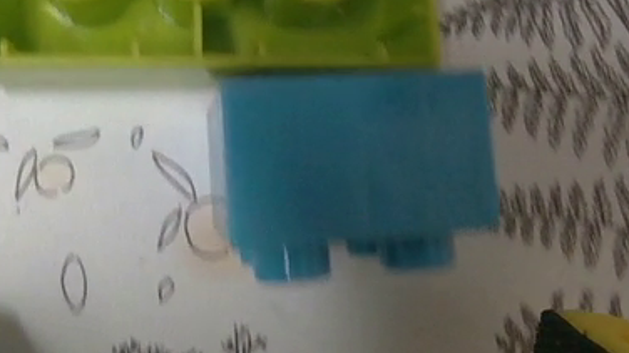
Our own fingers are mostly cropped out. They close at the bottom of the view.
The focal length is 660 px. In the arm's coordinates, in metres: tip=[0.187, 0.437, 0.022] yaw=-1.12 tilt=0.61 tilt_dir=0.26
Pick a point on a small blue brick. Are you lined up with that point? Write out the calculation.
Small blue brick: at (355, 171)
Where the gripper would land if it went straight down: (251, 336)
Offset right in the picture ≈ 0.008 m
Offset up in the picture ≈ 0.024 m
Picture right, in the arm's axes = (cos(yaw), sin(yaw)) = (cos(-1.12), sin(-1.12)) = (0.436, -0.900)
Picture up, in the arm's axes = (-sin(yaw), cos(yaw)) = (0.900, 0.436)
Move = offset right × picture right + offset up × picture up = 0.008 × (0.436, -0.900) + 0.024 × (0.900, 0.436) = (0.025, 0.003) m
Target = tip + move = (0.187, 0.437) + (0.025, 0.003) = (0.212, 0.440) m
Distance to move = √(0.025² + 0.003²) = 0.025 m
Lined up (within 0.02 m)? 0.025 ≥ 0.02, so no
